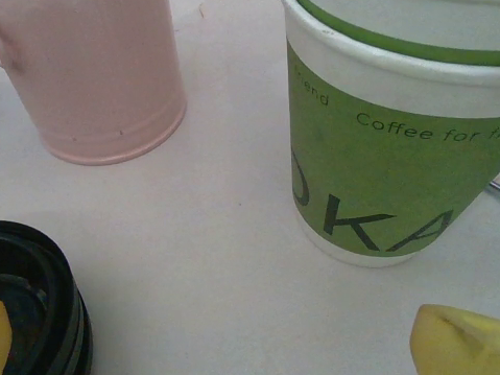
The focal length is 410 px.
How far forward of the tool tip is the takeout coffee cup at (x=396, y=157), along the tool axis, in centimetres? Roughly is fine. Close to 3 cm.
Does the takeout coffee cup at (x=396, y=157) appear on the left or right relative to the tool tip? My answer: right.
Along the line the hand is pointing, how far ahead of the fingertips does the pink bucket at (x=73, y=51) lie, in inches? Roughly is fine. The pink bucket at (x=73, y=51) is 4 in ahead.
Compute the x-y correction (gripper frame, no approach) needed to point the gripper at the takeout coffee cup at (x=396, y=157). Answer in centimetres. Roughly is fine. Move the gripper 5 cm right and 3 cm up.
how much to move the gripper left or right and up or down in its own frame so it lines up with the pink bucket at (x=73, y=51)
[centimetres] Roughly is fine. Aligning the claw with the pink bucket at (x=73, y=51) in the tool frame takes 6 cm left and 4 cm up.
